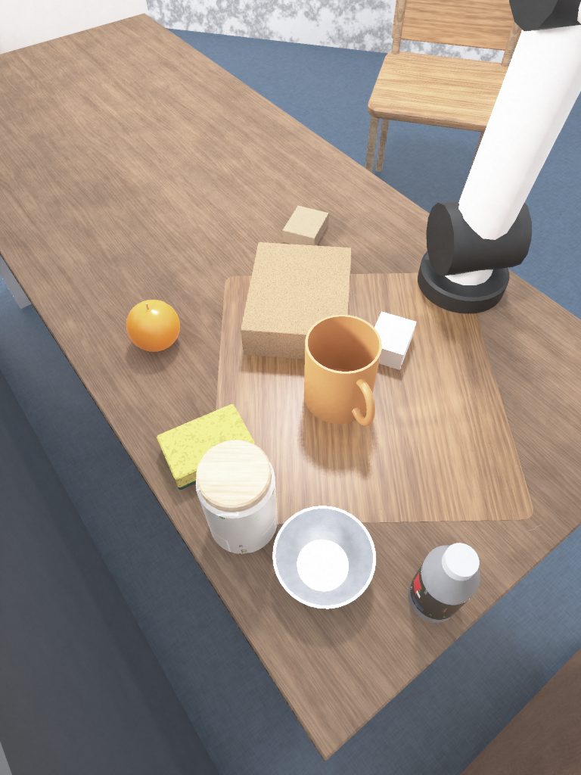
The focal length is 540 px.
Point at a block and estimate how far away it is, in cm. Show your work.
Position in the image: (394, 338)
Edge pixels: (383, 364), (398, 316)
Apparent span = √((398 − 383)² + (364 − 316)²) = 50 px
Physical span ≈ 7.4 cm
Distance from the camera = focal length × physical span / apparent span = 540 × 7.4 / 50 = 79.9 cm
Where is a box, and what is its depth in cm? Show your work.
Position in the image: (293, 296)
Edge pixels: (247, 298), (348, 304)
Apparent span = √((348 − 247)² + (304 − 298)²) = 101 px
Physical span ≈ 14.4 cm
Distance from the camera = focal length × physical span / apparent span = 540 × 14.4 / 101 = 77.0 cm
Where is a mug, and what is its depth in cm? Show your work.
Position in the image: (341, 353)
Edge pixels: (337, 423), (345, 315)
Apparent span = √((345 − 337)² + (423 − 315)²) = 108 px
Physical span ≈ 14.1 cm
Distance from the camera = focal length × physical span / apparent span = 540 × 14.1 / 108 = 70.5 cm
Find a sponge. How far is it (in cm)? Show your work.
Position in the image: (198, 440)
Edge pixels: (168, 463), (247, 428)
Apparent span = √((247 − 168)² + (463 − 428)²) = 86 px
Physical span ≈ 10.3 cm
Distance from the camera = focal length × physical span / apparent span = 540 × 10.3 / 86 = 64.7 cm
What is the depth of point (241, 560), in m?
0.609
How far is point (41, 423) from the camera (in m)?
1.580
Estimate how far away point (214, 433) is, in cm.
66.7
